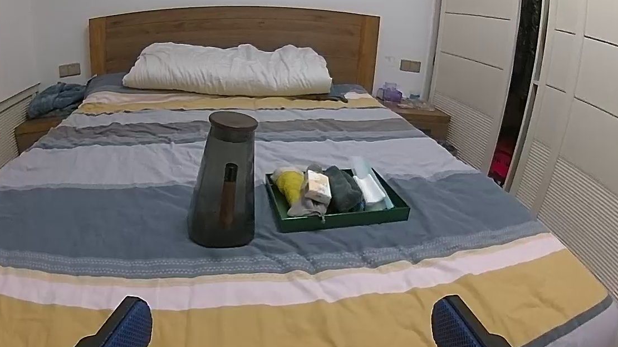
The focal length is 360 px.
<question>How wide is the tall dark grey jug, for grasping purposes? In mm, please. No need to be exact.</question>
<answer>114 mm</answer>
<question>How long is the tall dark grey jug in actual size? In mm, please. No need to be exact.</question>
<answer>272 mm</answer>
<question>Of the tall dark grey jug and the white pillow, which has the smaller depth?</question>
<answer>the tall dark grey jug</answer>
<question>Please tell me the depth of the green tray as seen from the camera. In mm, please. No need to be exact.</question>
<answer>764 mm</answer>
